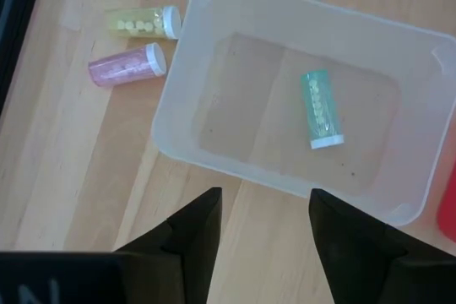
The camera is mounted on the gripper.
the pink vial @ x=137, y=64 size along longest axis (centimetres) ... 6.6
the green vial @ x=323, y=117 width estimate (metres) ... 0.023
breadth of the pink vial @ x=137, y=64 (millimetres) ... 25
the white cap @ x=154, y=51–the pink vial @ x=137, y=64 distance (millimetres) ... 19
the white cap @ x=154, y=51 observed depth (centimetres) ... 23.2
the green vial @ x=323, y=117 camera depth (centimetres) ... 22.2
